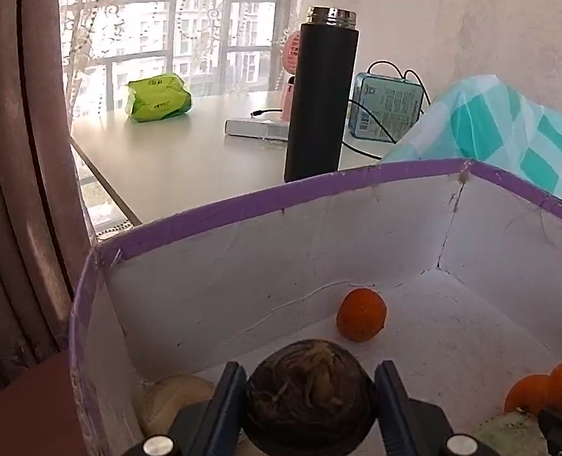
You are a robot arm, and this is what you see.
more distant: the black flask at pixel column 318, row 92 or point column 71, row 213 ... point column 71, row 213
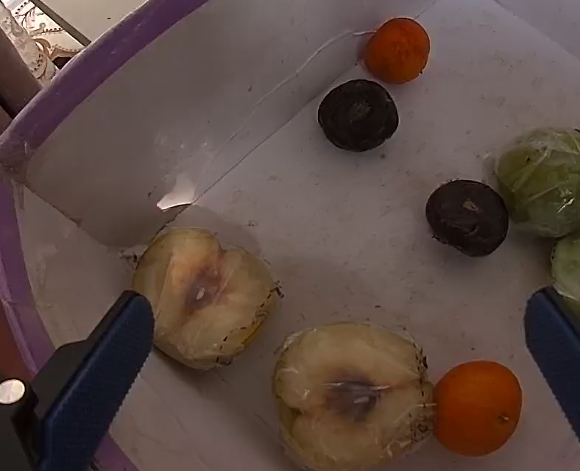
more distant: point column 51, row 336 or the small orange mandarin at pixel column 477, row 408 ... the small orange mandarin at pixel column 477, row 408
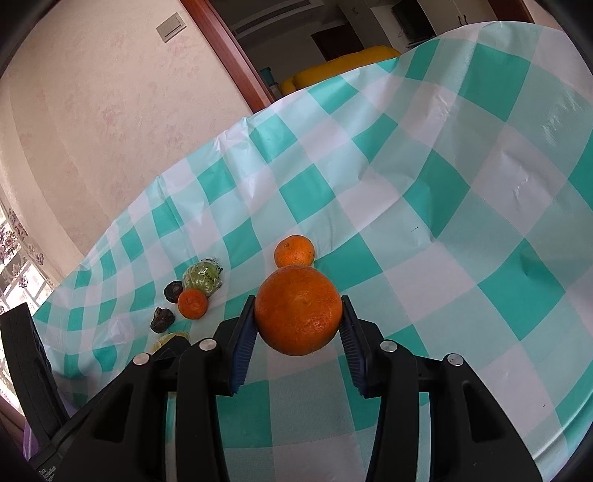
more distant: point column 368, row 144 or point column 443, row 294 ... point column 368, row 144
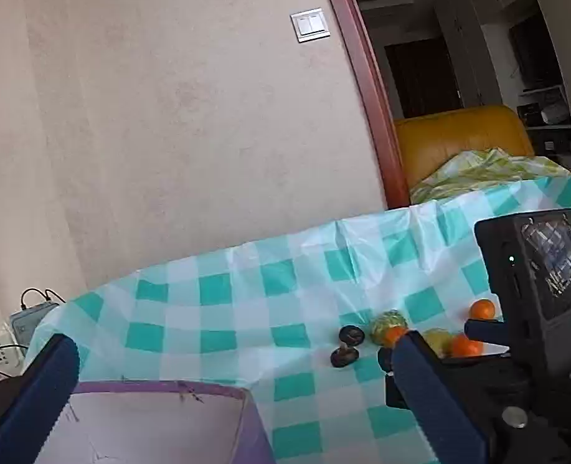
more distant: the purple-rimmed box at pixel column 240, row 449 or point column 228, row 48 ... point column 228, row 48
